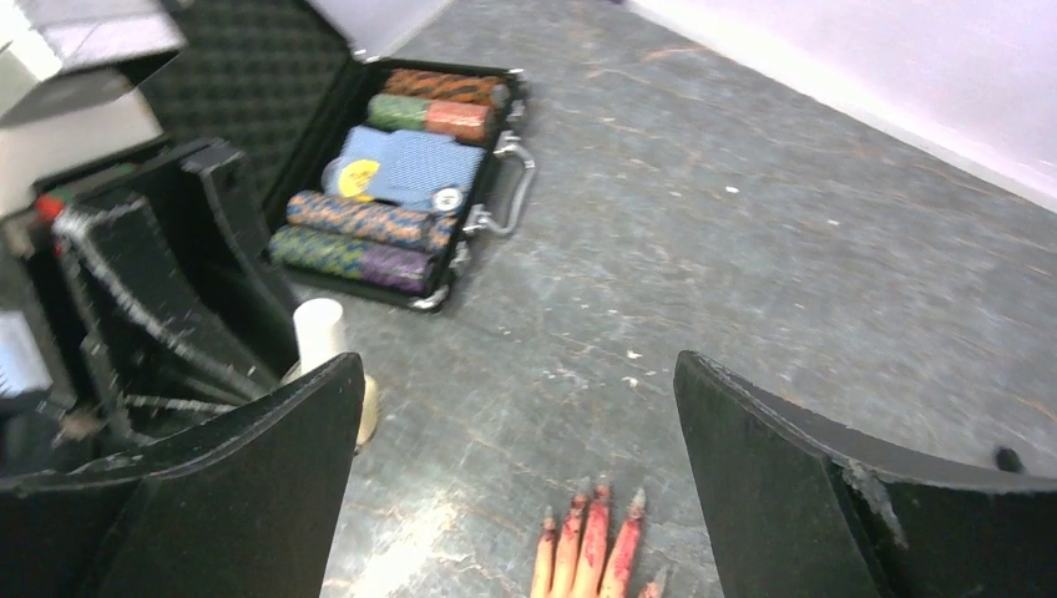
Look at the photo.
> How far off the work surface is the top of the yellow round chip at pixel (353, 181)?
2.9 centimetres
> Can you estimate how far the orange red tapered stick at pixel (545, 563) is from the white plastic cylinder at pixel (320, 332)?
30.4 centimetres
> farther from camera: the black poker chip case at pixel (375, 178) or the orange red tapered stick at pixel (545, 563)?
The black poker chip case
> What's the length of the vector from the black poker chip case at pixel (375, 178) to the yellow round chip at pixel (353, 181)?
2.5 centimetres
